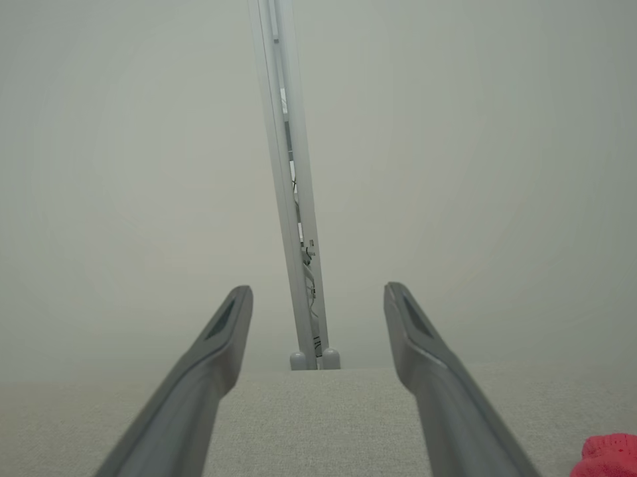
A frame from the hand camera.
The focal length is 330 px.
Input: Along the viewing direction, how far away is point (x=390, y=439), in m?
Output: 0.303
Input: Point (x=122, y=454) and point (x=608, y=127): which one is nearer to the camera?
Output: point (x=122, y=454)
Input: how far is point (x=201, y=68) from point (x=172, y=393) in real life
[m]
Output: 0.705
